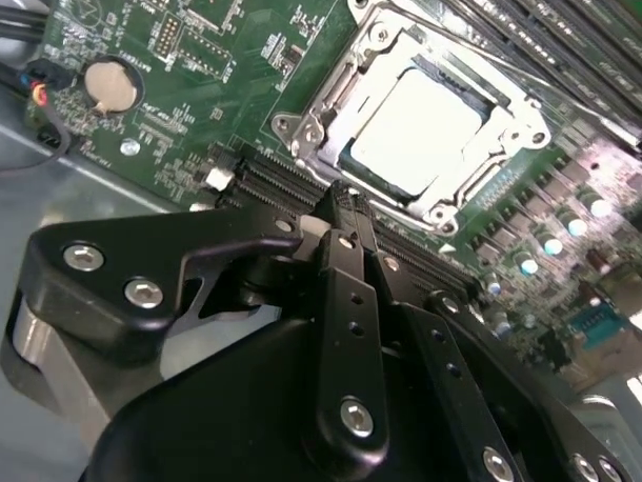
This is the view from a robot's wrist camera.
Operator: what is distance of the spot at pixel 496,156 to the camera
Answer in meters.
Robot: 0.178 meters.
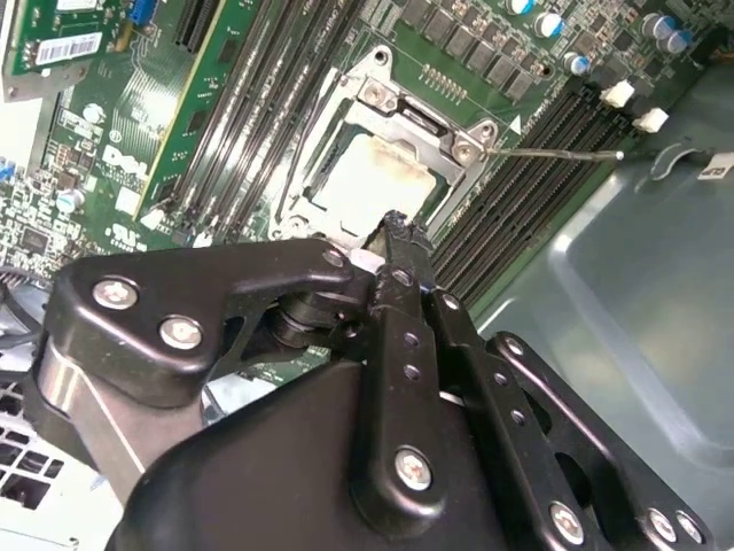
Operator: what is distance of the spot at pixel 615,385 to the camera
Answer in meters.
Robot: 0.164 meters.
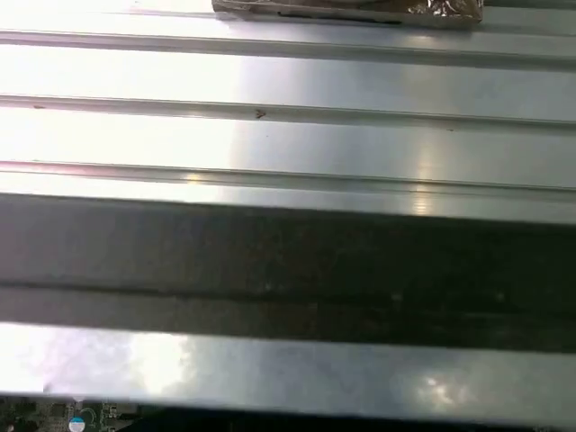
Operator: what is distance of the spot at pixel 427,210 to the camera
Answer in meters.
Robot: 0.211 meters.
